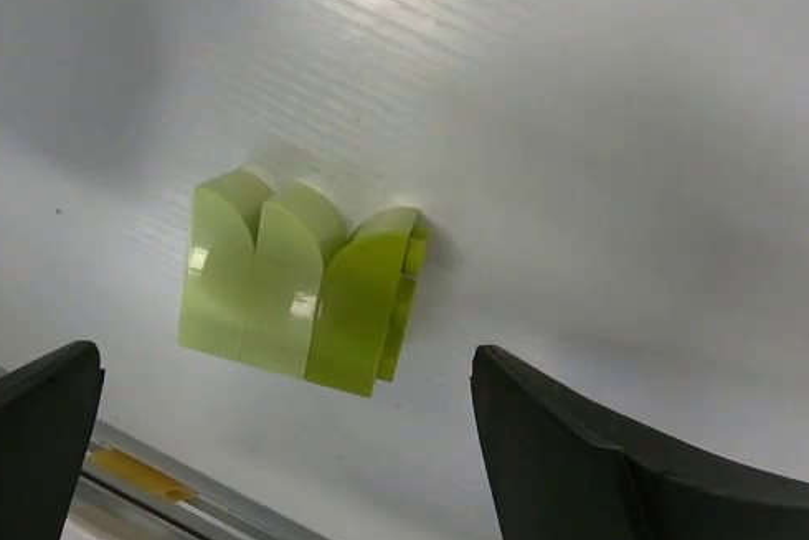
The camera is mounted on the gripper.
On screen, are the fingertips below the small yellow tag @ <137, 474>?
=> no
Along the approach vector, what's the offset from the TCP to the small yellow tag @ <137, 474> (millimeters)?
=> 21
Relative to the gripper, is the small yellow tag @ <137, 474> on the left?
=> yes
